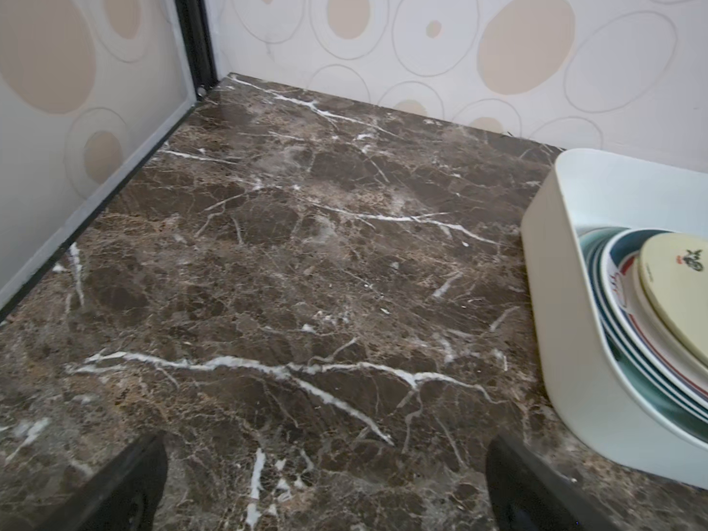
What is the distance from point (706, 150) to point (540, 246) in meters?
0.366

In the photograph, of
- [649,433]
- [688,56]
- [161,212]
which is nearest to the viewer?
[649,433]

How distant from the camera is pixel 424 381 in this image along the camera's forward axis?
25.8cm

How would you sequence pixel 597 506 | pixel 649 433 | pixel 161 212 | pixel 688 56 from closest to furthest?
pixel 649 433 < pixel 597 506 < pixel 161 212 < pixel 688 56

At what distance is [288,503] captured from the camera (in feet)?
0.651

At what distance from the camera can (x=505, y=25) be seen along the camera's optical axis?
0.415 meters

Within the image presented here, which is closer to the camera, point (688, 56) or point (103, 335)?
point (103, 335)

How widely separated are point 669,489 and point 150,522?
1.064ft

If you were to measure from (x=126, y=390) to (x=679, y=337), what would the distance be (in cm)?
39.5

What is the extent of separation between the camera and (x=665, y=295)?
0.273 meters

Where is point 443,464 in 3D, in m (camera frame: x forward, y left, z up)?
(0.227, -0.059, -0.126)

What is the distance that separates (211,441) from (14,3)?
36.8 centimetres

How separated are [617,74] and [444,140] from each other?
21.1cm

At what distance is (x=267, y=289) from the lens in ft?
0.926

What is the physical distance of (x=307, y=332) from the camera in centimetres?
26.5

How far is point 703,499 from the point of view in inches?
9.60

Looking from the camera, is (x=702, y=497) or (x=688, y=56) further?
(x=688, y=56)

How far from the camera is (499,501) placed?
93 mm

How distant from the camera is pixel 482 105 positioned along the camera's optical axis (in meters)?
0.482

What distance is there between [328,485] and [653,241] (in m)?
0.324

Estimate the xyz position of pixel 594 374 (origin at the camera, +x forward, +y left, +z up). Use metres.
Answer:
(0.212, -0.145, -0.062)

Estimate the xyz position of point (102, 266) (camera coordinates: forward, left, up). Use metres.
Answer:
(0.269, 0.221, -0.001)
